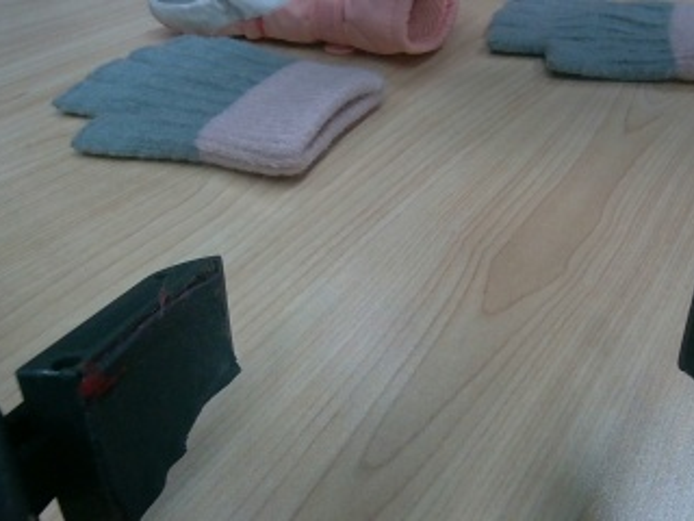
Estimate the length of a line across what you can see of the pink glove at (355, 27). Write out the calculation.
Physical span ~ 13.5 cm
Edges: (228, 27), (450, 27)
Apparent span = 450 - 228 = 222 px
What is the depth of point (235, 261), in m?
0.167
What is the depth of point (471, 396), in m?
0.130
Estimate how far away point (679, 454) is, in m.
0.118
